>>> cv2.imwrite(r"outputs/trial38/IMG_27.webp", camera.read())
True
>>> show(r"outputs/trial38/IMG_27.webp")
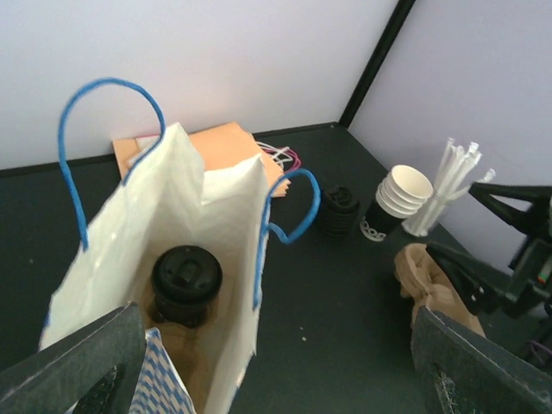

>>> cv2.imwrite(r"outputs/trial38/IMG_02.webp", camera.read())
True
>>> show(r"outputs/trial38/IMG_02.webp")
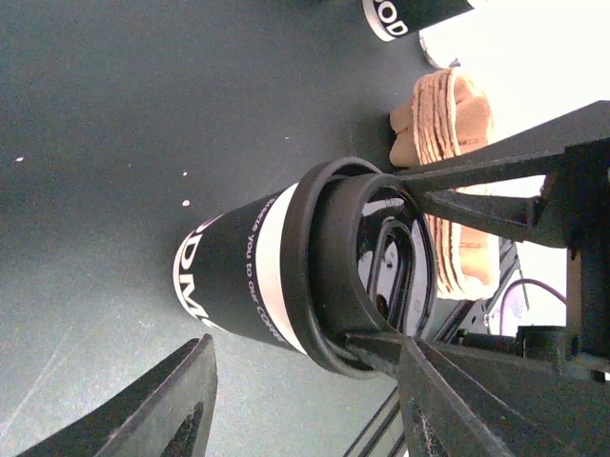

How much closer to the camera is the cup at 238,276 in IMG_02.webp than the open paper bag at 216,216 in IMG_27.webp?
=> 274 millimetres
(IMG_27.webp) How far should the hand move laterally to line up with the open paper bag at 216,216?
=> left: 80 millimetres
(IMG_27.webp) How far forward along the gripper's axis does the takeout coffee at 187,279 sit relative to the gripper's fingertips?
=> approx. 263 millimetres
